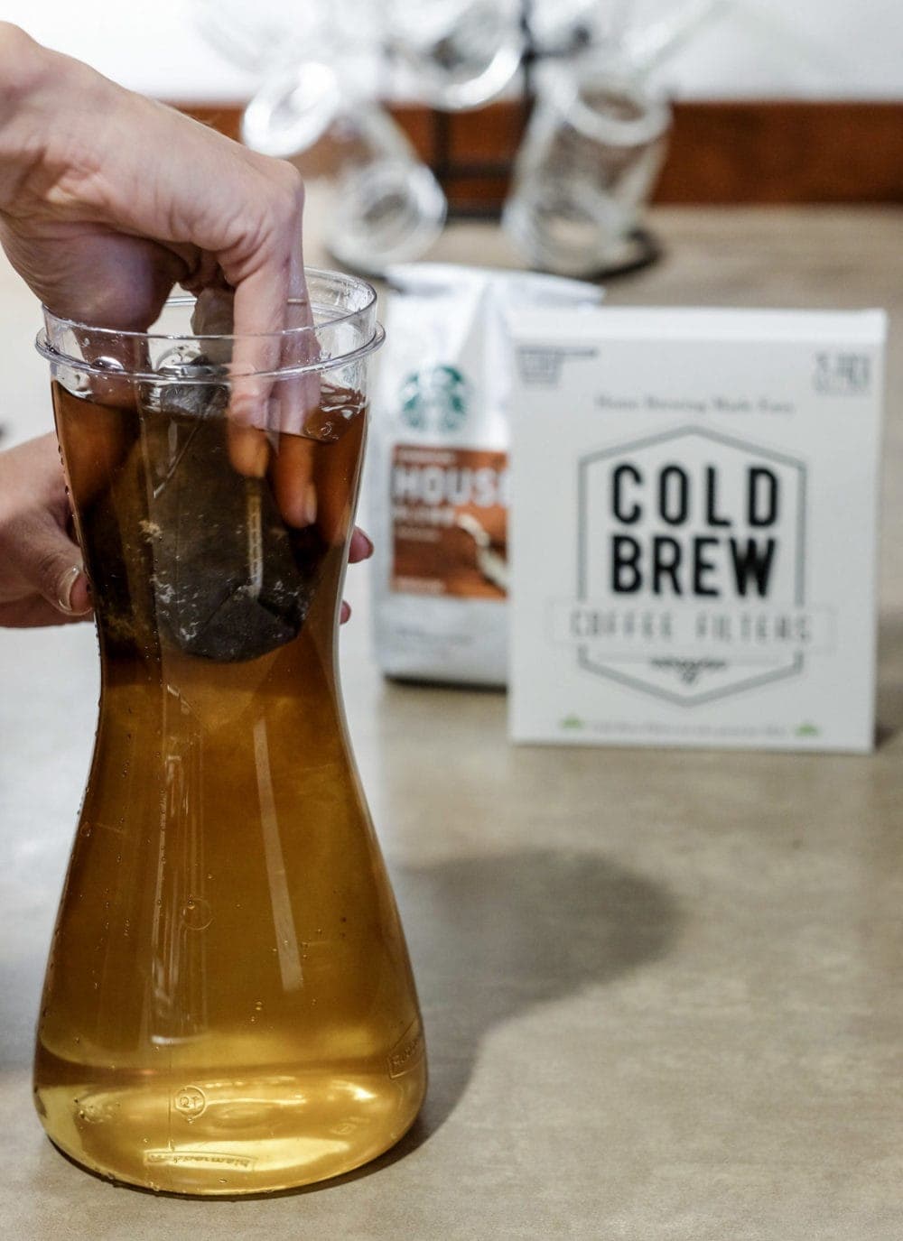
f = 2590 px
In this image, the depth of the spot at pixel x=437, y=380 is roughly 110.5 centimeters.
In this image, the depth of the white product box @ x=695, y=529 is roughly 105.5 centimeters.
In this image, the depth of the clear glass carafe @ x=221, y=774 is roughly 78.5 centimeters.
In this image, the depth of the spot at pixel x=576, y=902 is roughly 95.3 centimeters.
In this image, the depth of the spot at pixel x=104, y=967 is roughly 79.3 centimeters.
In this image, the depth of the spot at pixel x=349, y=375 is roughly 78.0 centimeters.
